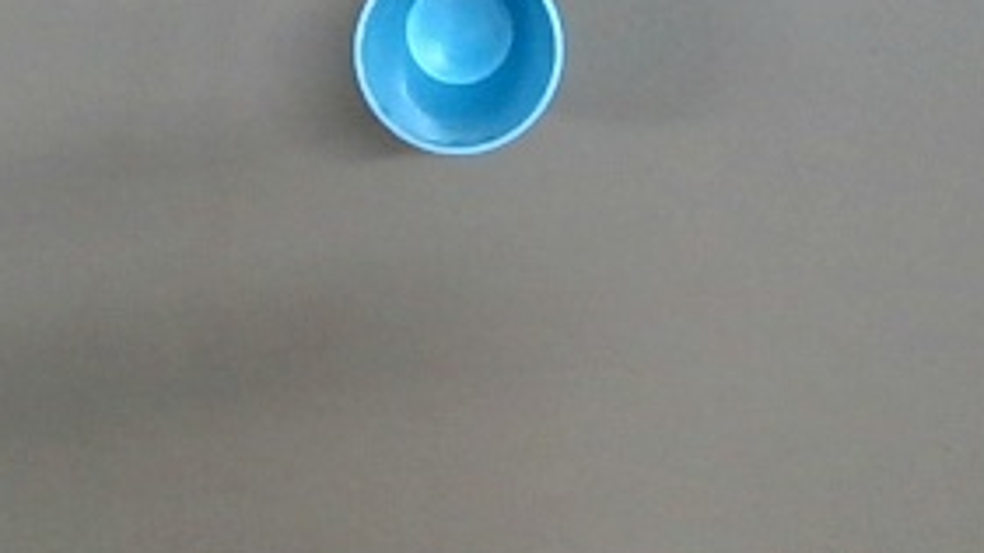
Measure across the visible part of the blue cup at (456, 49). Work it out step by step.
Actual span ≈ 8.8 cm
Opposite edges: (355, 49), (562, 49)
Span in the image = 562 - 355 = 207 px
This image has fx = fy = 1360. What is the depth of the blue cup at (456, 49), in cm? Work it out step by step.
Depth = focal length × actual span / span in the image = 1360 × 8.8 / 207 = 57.8 cm
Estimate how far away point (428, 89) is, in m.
0.604
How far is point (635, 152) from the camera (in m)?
0.617
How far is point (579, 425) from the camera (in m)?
0.633
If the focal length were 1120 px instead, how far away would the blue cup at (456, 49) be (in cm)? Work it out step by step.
Depth = focal length × actual span / span in the image = 1120 × 8.8 / 207 = 47.6 cm
